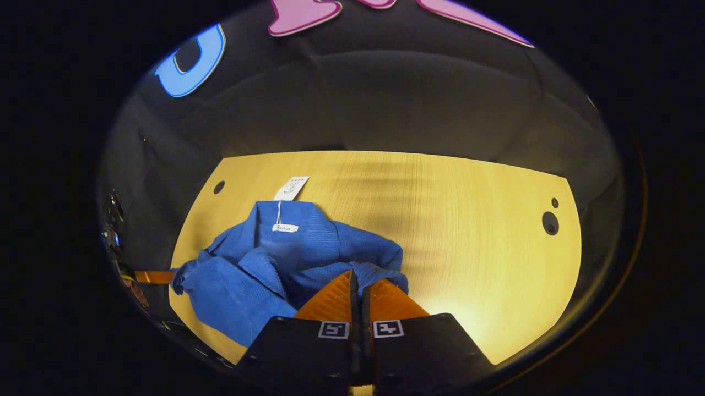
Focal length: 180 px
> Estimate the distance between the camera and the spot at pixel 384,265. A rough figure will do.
Roughly 24 centimeters from the viewpoint.
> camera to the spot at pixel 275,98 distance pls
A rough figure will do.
It's roughly 26 centimeters from the lens.
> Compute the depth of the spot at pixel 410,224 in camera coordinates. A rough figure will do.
28 centimeters.
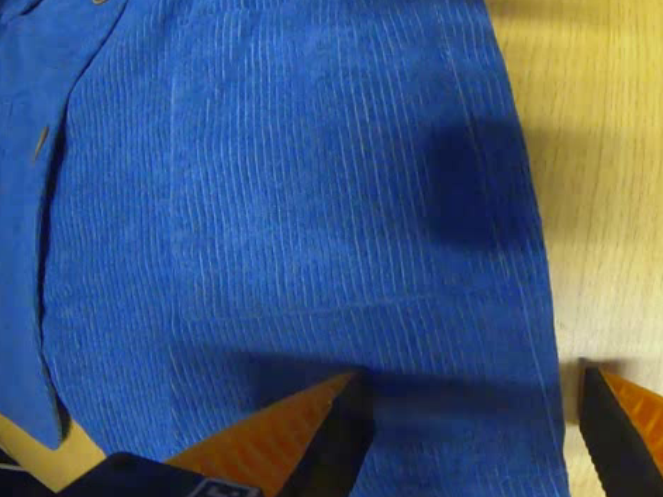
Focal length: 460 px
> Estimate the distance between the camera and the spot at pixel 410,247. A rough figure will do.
Roughly 15 centimeters from the viewpoint.
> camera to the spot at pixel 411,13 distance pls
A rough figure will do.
It's roughly 16 centimeters from the lens.
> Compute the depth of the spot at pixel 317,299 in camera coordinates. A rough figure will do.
16 centimeters.
